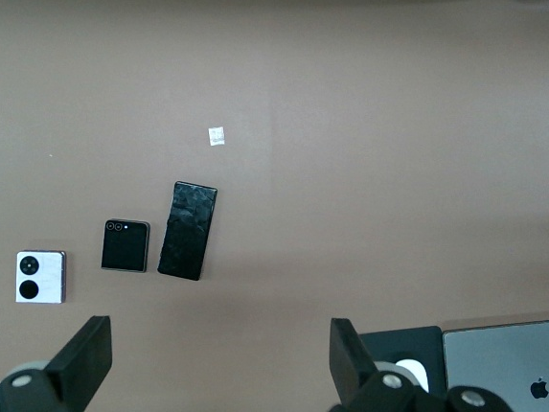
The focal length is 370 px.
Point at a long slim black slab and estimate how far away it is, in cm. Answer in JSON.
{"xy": [187, 230], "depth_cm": 62.2}
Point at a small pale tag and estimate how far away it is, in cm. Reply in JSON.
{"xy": [216, 137], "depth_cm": 62.8}
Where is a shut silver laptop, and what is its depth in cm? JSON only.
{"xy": [501, 365], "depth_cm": 63.5}
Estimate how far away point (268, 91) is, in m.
0.627
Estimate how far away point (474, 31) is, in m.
0.631
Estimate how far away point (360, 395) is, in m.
0.100
